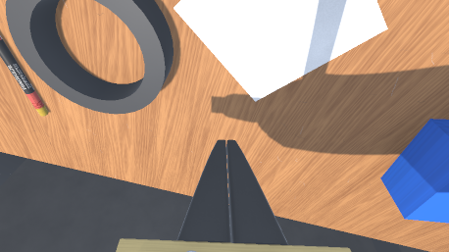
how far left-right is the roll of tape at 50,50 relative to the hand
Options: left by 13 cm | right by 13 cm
left by 13 cm
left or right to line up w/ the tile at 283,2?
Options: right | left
right
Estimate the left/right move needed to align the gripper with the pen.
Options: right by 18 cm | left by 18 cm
left by 18 cm
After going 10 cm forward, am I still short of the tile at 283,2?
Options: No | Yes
No
